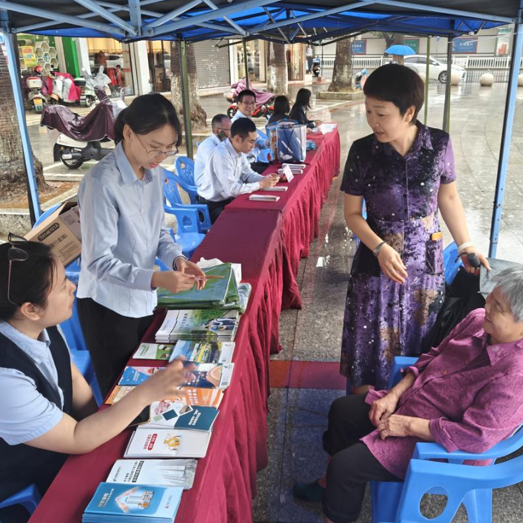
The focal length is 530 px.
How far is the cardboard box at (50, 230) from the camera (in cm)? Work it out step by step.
Endpoints: (28, 240), (75, 201)
True size ≈ 31.9 cm
Apparent size = √((75 − 28)² + (240 − 201)²) = 61 px
Depth = focal length × true size / apparent size = 530 × 31.9 / 61 = 277.2 cm
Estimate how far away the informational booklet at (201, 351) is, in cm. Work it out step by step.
Endpoints: (171, 351), (233, 353)
True size ≈ 22.5 cm
Apparent size = √((233 − 171)² + (353 − 351)²) = 62 px
Depth = focal length × true size / apparent size = 530 × 22.5 / 62 = 192.3 cm
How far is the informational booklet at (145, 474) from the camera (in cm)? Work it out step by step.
Endpoints: (108, 474), (195, 473)
True size ≈ 22.9 cm
Apparent size = √((195 − 108)² + (474 − 473)²) = 87 px
Depth = focal length × true size / apparent size = 530 × 22.9 / 87 = 139.5 cm
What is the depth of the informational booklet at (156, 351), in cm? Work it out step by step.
Endpoints: (133, 356), (175, 358)
True size ≈ 15.6 cm
Apparent size = √((175 − 133)² + (358 − 356)²) = 42 px
Depth = focal length × true size / apparent size = 530 × 15.6 / 42 = 196.9 cm
